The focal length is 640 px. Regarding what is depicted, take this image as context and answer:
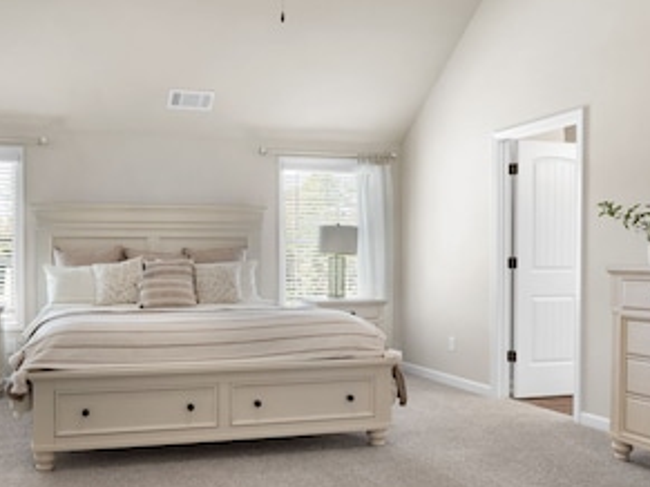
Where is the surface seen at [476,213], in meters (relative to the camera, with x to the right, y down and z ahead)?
(1.16, -0.23, 5.53)

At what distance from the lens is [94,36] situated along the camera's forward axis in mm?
4736

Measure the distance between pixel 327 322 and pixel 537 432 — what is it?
1.56 metres

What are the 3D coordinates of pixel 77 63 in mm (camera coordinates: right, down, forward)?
(-1995, -1442, 4887)

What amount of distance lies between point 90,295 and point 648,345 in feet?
11.9

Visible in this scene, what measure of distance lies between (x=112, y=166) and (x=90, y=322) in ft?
8.39

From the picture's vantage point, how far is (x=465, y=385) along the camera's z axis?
218 inches

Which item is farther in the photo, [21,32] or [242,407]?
[21,32]

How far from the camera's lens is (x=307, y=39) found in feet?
17.3

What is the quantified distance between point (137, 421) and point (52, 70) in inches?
122

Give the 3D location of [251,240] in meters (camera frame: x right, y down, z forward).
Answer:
(-0.71, -0.02, 5.88)

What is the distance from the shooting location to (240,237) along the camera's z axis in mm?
5828

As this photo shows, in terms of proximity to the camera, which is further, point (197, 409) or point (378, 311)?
point (378, 311)

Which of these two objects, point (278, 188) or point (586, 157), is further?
point (278, 188)

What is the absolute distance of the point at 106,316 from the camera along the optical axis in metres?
3.50

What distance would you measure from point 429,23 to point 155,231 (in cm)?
281

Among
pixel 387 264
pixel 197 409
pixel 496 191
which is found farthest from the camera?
pixel 387 264

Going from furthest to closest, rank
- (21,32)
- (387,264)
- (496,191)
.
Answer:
(387,264)
(496,191)
(21,32)

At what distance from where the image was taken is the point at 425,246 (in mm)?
6207

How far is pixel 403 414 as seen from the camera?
4567 millimetres

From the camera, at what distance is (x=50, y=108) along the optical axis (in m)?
5.14

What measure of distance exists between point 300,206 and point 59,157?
7.56 feet

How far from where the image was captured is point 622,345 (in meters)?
3.77
